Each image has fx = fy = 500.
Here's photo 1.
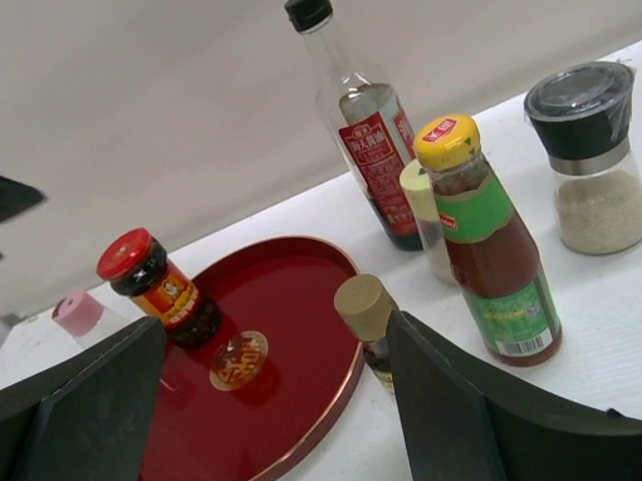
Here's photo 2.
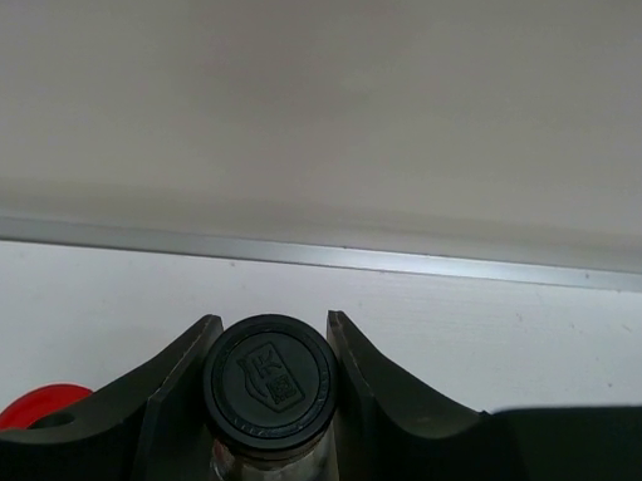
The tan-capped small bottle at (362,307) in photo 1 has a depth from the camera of 25 cm.
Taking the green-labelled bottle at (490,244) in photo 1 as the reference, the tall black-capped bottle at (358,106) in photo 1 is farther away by 11 cm.
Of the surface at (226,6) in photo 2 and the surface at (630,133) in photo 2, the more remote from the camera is the surface at (630,133) in photo 2.
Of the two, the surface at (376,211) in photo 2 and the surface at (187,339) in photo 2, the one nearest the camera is the surface at (187,339) in photo 2.
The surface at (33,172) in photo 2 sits 41 cm from the camera.
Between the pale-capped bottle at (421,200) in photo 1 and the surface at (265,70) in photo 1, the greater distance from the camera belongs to the surface at (265,70) in photo 1.
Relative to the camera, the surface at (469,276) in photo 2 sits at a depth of 45 cm.
